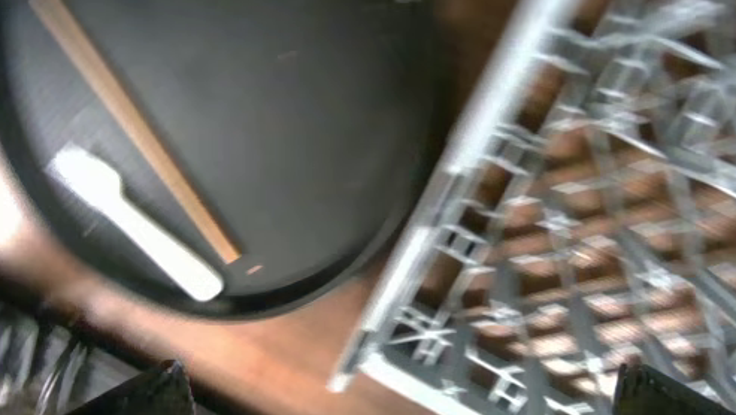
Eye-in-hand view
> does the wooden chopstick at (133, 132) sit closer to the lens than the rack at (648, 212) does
nope
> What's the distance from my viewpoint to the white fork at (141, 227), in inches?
15.7 inches
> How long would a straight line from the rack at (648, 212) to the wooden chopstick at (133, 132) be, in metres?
0.373 metres
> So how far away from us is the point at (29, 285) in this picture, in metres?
0.454 metres
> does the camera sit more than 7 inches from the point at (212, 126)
yep
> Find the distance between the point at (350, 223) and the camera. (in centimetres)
35.1 centimetres
